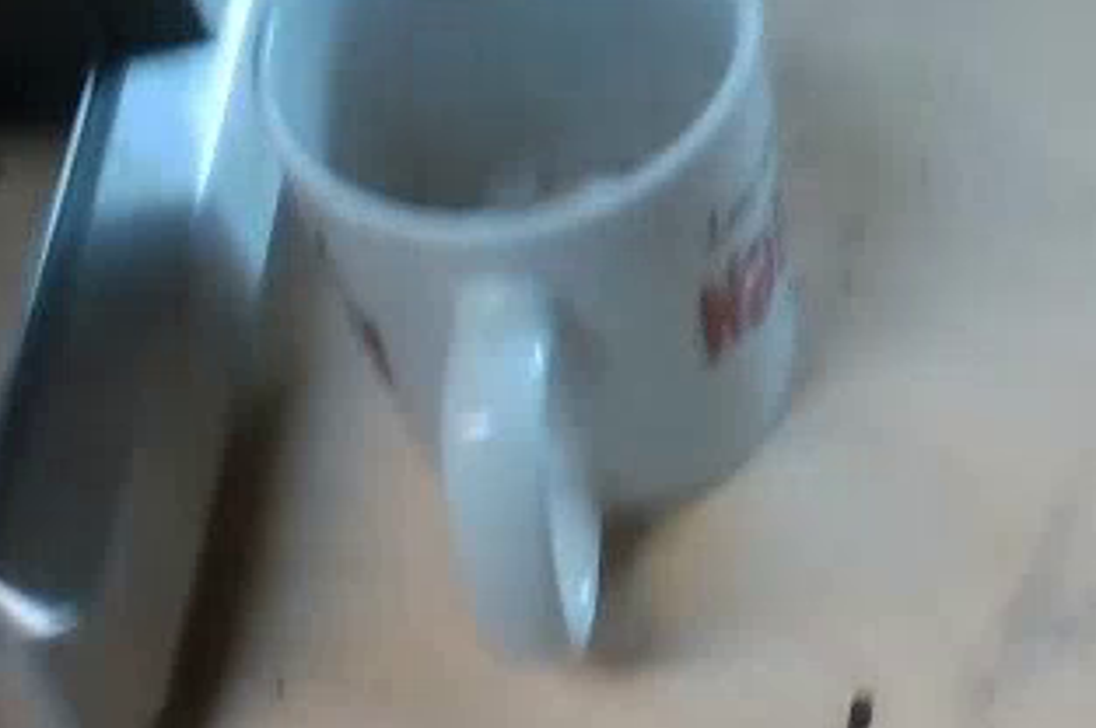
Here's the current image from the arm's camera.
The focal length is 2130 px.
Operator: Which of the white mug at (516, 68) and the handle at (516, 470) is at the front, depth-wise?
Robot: handle
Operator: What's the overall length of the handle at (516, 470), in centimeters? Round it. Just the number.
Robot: 6
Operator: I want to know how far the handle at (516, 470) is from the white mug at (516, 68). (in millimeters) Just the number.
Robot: 98
